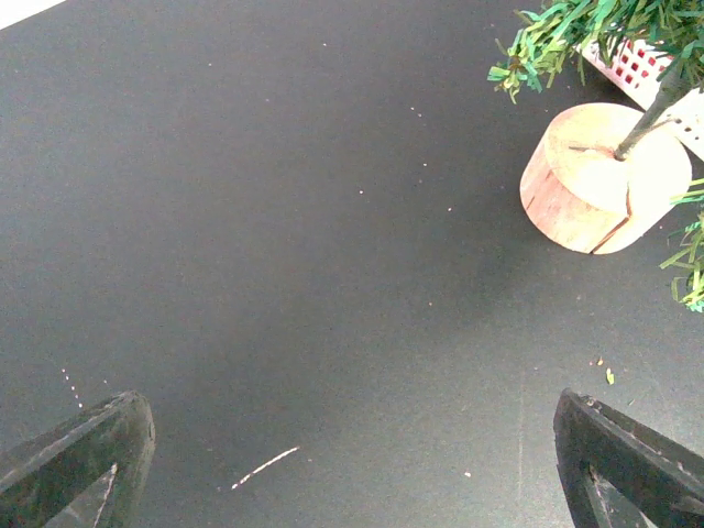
(1) farther from camera: pixel (325, 424) than pixel (403, 248)? Reply YES or NO.
Solution: NO
(2) Depth estimate for pixel (502, 217), please. Tell me briefly.
Solution: The photo places pixel (502, 217) at a depth of 31.7 cm.
(3) Find the distance between pixel (642, 205) and the camera. Tell me briefly.
Solution: The camera's distance to pixel (642, 205) comes out to 26.3 cm.
(4) Check whether the distance from the camera to pixel (641, 441) exceeds 3.1 cm. Reply YES or NO.
Solution: YES
(5) What is the depth value of pixel (388, 505)? Tell me briefly.
Solution: Measured from the camera, pixel (388, 505) is 23.6 cm away.
